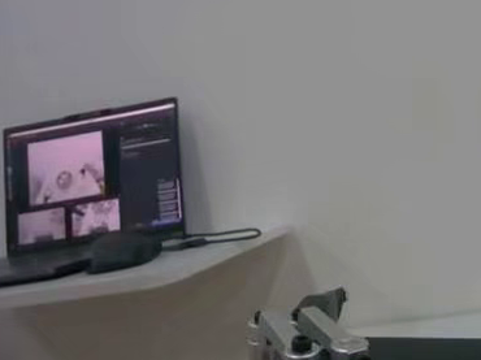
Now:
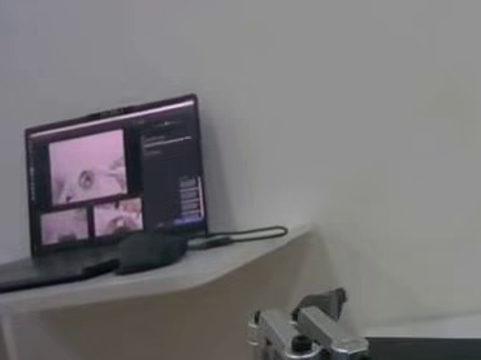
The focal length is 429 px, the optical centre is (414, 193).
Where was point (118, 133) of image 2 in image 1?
[97, 134]
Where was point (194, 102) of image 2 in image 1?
[174, 105]
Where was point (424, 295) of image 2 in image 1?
[398, 297]
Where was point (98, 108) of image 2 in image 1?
[77, 110]
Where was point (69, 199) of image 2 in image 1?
[47, 199]
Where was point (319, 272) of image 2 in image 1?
[295, 272]
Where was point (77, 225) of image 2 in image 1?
[54, 225]
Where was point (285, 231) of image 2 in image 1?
[259, 233]
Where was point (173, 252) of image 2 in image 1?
[146, 252]
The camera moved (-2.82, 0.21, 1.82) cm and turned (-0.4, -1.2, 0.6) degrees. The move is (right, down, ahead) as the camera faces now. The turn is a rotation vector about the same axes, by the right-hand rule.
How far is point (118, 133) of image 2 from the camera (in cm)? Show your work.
Match in image 1: (97, 134)
Lens distortion: small
Corrected for the turn = (97, 134) rotated by (0.4, 1.2, -0.6) degrees = (110, 135)
Disparity in x = 110 - 118 = -8 px, too small to triangulate
Depth ~ 77.2 cm
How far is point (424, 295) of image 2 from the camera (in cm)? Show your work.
Match in image 1: (398, 297)
Lens distortion: small
Corrected for the turn = (398, 297) rotated by (0.4, 1.2, -0.6) degrees = (408, 294)
Disparity in x = 408 - 424 = -16 px
Pixels from centre = 408 - 414 = -6 px
Depth = (focal length * move right - pixels from centre * move ahead) / disparity = (429 * (-2.82) - (-6) * 1.82) / (-16) = (-1209.78 - (-10.92)) / (-16) = -1198.86 / (-16) = 74.9 cm
